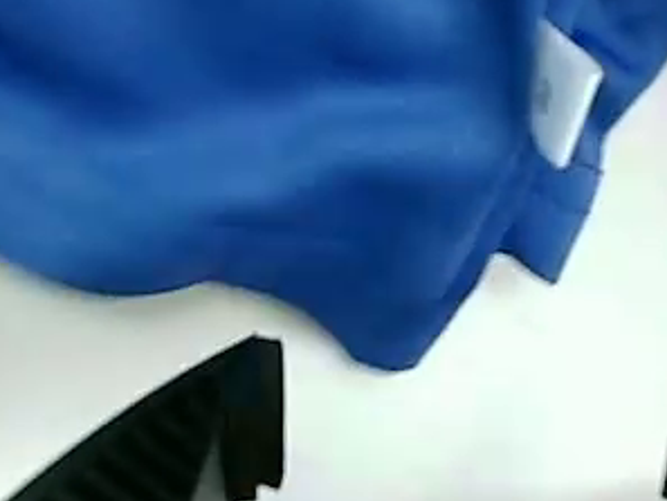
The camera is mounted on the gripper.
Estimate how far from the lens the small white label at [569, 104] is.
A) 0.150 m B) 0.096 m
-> A
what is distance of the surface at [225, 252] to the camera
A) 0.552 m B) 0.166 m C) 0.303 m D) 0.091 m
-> B
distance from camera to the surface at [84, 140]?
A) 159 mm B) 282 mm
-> A
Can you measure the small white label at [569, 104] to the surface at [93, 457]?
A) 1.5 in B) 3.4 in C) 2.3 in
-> B
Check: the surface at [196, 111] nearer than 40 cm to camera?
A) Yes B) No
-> A
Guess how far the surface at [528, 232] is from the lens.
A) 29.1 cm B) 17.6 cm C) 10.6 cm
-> B
